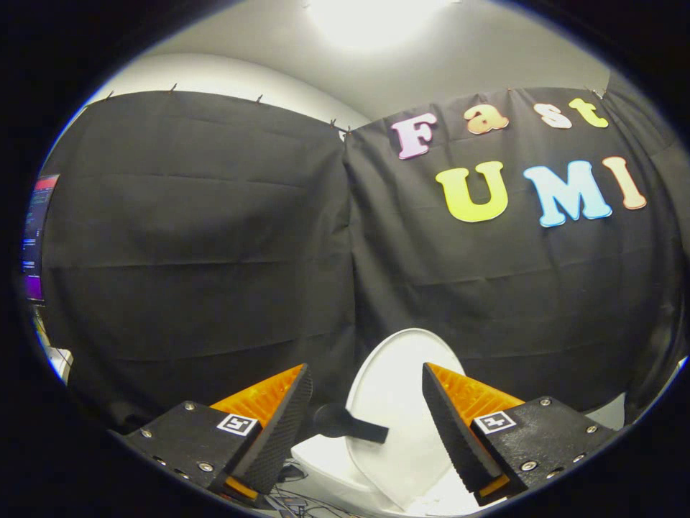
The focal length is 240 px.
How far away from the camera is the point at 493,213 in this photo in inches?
33.98

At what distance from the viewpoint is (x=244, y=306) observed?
77.4cm

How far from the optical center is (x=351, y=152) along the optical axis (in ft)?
4.525

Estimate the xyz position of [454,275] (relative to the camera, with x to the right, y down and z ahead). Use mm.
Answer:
(470, 78, 936)

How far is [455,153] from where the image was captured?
1022 millimetres

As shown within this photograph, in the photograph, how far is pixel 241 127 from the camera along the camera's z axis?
3.047 ft

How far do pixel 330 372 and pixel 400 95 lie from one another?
135.81 inches

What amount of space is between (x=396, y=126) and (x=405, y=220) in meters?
0.788

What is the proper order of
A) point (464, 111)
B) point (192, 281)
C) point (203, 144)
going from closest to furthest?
point (192, 281) < point (203, 144) < point (464, 111)

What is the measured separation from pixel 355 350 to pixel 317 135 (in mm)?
1447

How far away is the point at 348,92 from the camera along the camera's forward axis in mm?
2300

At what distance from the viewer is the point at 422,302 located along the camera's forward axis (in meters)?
1.008

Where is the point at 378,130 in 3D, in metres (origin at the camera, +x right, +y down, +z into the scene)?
(0.194, -0.979, 1.336)

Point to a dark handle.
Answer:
[350, 424]

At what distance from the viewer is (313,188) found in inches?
45.52

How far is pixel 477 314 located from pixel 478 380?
36.1 cm

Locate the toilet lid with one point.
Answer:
(400, 388)

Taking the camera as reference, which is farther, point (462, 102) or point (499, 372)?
point (462, 102)

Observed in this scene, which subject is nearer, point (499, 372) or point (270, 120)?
point (499, 372)
